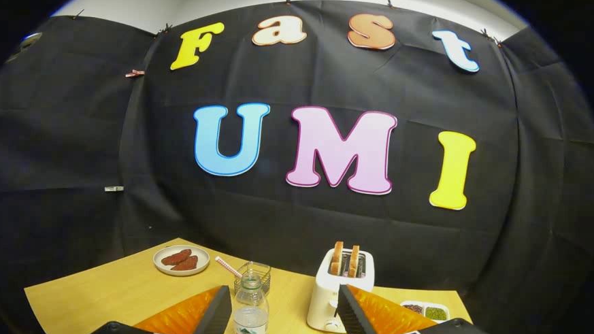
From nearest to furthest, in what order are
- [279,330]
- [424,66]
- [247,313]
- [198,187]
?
1. [247,313]
2. [279,330]
3. [424,66]
4. [198,187]

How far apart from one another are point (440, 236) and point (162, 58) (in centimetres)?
159.1

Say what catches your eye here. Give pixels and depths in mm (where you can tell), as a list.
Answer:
- toaster [325,294]: 356 mm
- glass cup [253,276]
- plate [182,260]: 624 mm
- small tray [424,307]: 410 mm
- striped straw [228,267]: 448 mm

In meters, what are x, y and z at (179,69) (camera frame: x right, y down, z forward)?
(-0.560, -0.581, 0.898)

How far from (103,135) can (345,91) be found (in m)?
1.144

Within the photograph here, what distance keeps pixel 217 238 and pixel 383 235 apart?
0.633m

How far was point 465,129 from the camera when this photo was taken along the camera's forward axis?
1.931 feet

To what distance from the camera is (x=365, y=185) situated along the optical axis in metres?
0.658

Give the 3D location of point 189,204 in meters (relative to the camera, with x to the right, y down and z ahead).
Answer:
(-0.456, 0.170, 0.856)

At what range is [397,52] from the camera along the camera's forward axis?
653mm

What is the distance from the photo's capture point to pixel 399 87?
2.134 ft

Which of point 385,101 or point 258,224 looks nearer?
point 385,101

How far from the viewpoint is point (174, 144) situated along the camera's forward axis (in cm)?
88.2

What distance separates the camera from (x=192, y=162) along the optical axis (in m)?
0.850

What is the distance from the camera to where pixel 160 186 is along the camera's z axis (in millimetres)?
924

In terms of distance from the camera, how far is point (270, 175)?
744 mm

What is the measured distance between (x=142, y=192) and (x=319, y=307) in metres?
1.033
